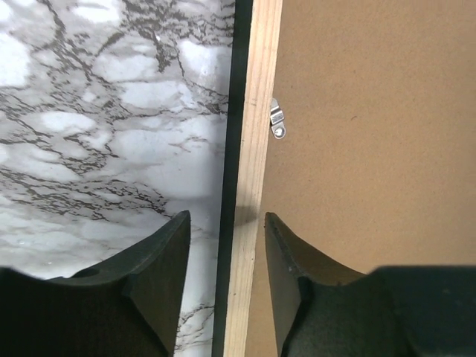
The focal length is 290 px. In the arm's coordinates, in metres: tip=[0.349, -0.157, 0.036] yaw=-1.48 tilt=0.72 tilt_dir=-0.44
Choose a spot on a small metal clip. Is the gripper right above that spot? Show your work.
Small metal clip: at (277, 117)
Spot straight below the gripper: (225, 217)
Offset right in the picture ~ 0.030 m
Offset up in the picture ~ 0.050 m
Picture right, in the arm's axes = (cos(yaw), sin(yaw)) = (cos(-1.48), sin(-1.48)) = (0.091, -0.996)
Picture up, in the arm's axes = (-sin(yaw), cos(yaw)) = (0.996, 0.091)
Move = offset right * picture right + offset up * picture up = 0.030 * (0.091, -0.996) + 0.050 * (0.996, 0.091) = (0.053, -0.025) m
New position = tip + move = (0.349, -0.157) + (0.053, -0.025) = (0.402, -0.182) m
Distance to move = sqrt(0.053**2 + (-0.025)**2) = 0.059 m
Lined up (within 0.02 m)? 0.059 >= 0.02, so no
